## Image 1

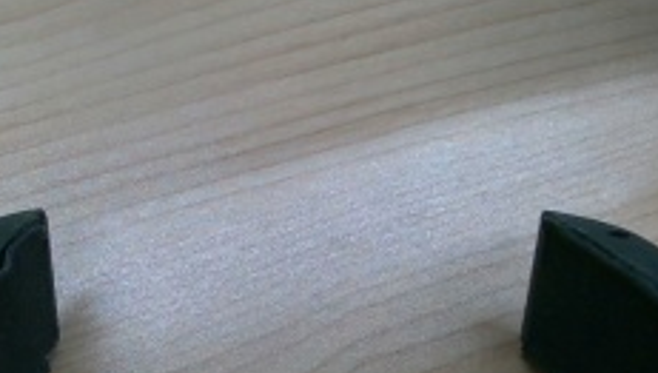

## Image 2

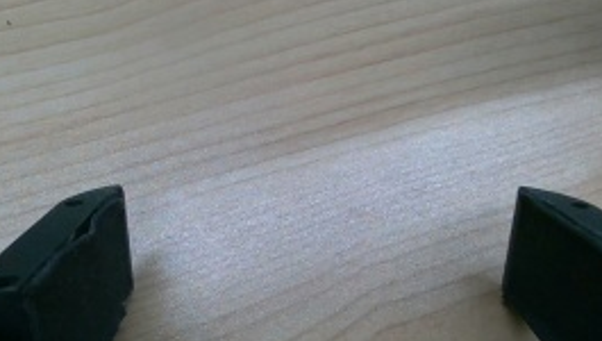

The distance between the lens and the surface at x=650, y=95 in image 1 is 141 millimetres.
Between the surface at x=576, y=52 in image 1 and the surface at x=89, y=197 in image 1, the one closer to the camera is the surface at x=89, y=197 in image 1.
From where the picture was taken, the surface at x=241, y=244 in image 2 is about 106 millimetres away.
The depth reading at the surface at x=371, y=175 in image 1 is 121 millimetres.
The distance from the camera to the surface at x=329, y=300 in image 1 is 107 millimetres.
